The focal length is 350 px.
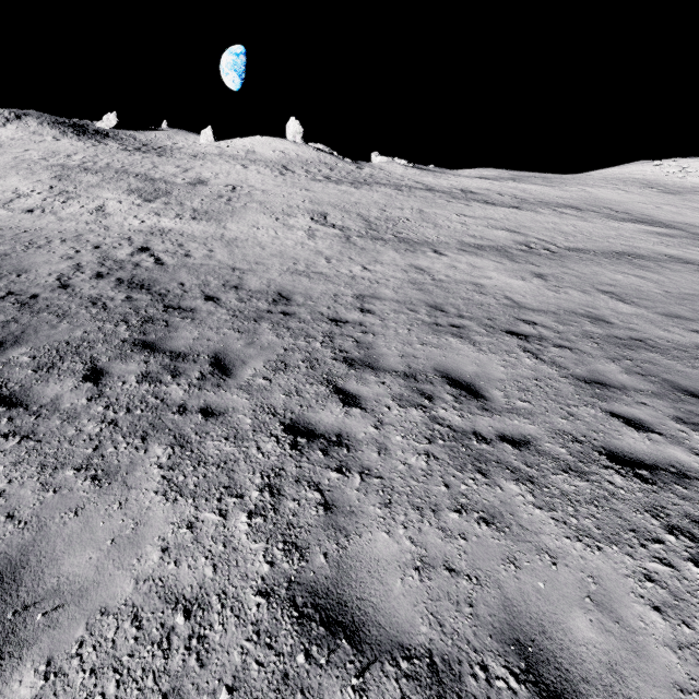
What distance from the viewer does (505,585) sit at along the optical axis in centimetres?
293

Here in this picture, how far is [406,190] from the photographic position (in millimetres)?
30172

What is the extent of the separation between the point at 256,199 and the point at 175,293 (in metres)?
17.0

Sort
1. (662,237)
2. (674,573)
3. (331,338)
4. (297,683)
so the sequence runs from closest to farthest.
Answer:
1. (297,683)
2. (674,573)
3. (331,338)
4. (662,237)

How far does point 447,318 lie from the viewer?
8773mm

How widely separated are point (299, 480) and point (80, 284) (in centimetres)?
973

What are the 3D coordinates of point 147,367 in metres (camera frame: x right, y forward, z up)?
(-3.41, 5.92, -0.31)

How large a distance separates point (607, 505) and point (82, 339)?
8.66 metres

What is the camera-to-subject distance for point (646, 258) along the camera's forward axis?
52.4 ft

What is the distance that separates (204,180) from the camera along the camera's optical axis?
29156 mm

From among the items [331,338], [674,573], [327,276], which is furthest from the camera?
[327,276]

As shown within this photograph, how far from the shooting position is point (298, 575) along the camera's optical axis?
9.68 feet

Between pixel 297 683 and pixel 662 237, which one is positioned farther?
pixel 662 237

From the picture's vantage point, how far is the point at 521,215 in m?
23.8

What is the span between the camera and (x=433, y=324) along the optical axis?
27.4 ft

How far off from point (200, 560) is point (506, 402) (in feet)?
14.9

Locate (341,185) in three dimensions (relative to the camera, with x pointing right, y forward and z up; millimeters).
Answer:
(-727, 31000, 14580)

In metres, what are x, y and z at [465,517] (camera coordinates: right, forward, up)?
(1.17, 3.52, -1.69)

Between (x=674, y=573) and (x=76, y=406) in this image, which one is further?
(x=76, y=406)

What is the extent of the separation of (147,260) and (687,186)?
187 ft

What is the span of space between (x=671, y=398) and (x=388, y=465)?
5099 millimetres

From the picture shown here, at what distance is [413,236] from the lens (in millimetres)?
17938

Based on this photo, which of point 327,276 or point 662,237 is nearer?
point 327,276
